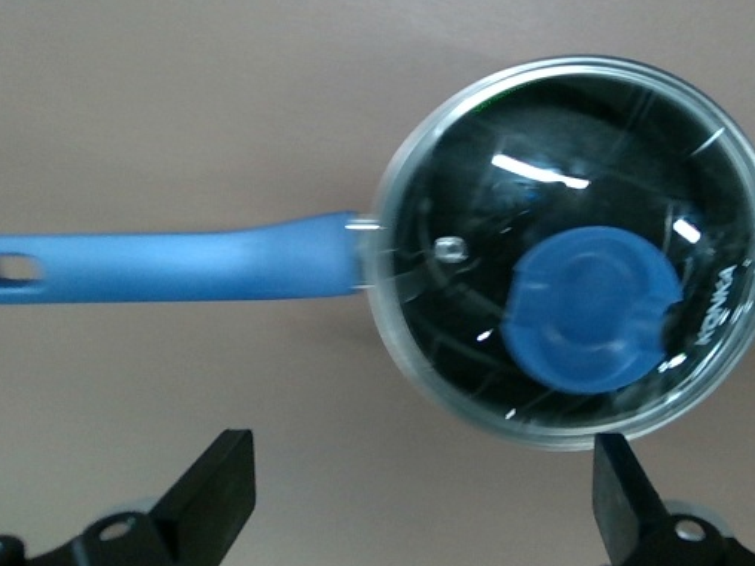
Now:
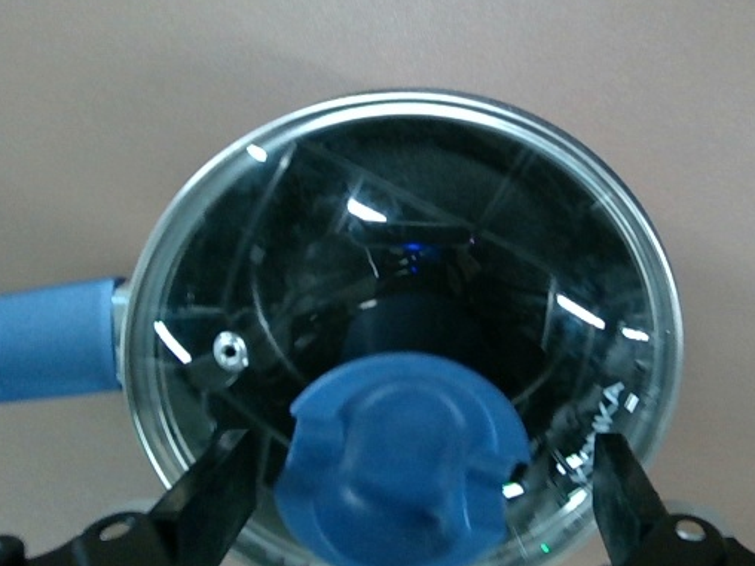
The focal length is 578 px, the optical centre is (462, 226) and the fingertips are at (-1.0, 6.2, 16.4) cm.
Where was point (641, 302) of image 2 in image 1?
[744, 213]
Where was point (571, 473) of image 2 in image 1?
[697, 339]
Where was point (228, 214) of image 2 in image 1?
[446, 152]
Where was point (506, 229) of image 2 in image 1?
[628, 168]
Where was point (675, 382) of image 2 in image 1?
out of view
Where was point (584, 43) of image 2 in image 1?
[679, 16]
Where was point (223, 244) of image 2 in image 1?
[444, 173]
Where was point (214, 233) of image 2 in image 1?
[437, 166]
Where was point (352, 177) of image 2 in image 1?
[525, 123]
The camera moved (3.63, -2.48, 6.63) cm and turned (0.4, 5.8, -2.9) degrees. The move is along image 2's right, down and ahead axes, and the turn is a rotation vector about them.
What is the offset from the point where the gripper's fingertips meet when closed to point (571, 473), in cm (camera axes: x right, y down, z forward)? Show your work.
In image 1: (697, 339)
Lens distortion: small
With the camera's turn undone = (697, 339) rotated by (-0.4, -5.8, 2.9) degrees = (626, 349)
Shift in y = 349 - 473 = -124 px
Pixels from centre = 349 - 226 = 123 px
Depth = (focal length · move down - pixels from centre · move ahead) / shift = (578 · (-2.48) - 123 · 6.63) / (-124) = (-1433.44 - 815.49) / (-124) = -2248.93 / (-124) = 18.1 cm
Right of the camera = (x - centre x) · depth / focal length = (571 - 462) · 18.1 / 578 = 3.4 cm
Down from the camera = (y - centre y) · depth / focal length = (473 - 226) · 18.1 / 578 = 7.7 cm
Offset = (right, down, depth) - fingertips = (3.4, 7.7, 18.1) - (-1.0, 6.2, 16.4) = (4.4, 1.5, 1.7) cm
Would the fingertips close on that exact spot? no
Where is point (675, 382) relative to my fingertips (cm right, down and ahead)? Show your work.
In image 1: out of view, so can't triangulate
Depth by eye ≈ 18.1 cm
Right of the camera = (x - centre x) · depth / focal length = (675 - 462) · 18.1 / 578 = 6.7 cm
Down from the camera = (y - centre y) · depth / focal length = (382 - 226) · 18.1 / 578 = 4.9 cm
Offset = (right, down, depth) - fingertips = (6.7, 4.9, 18.1) - (-1.0, 6.2, 16.4) = (7.7, -1.3, 1.7) cm
Would the fingertips close on that exact spot? no
